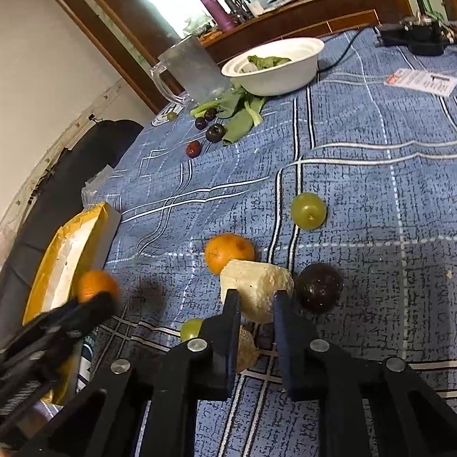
<question>If the card located at 422,81 were pushed toward the left edge of the photo, would it get horizontally farther from the dark round fruit located at 318,287?</question>
<answer>no</answer>
<question>Would shifting the card located at 422,81 a little to the right in the picture bring it closer to the pale cut fruit chunk located at 257,285 there?</question>
<answer>no</answer>
<question>Viewing this photo on a small screen that starts at the top and scrolls down, which of the dark round fruit located at 318,287 or the card located at 422,81 comes into view first?</question>
<answer>the card</answer>
<question>If a cord tied at the lens exactly reached the pale cut fruit chunk located at 257,285, would it be too short for the card located at 422,81?</question>
<answer>yes</answer>
<question>Is `depth(the pale cut fruit chunk located at 257,285) - depth(the card located at 422,81)` positive or negative?</question>
<answer>negative</answer>
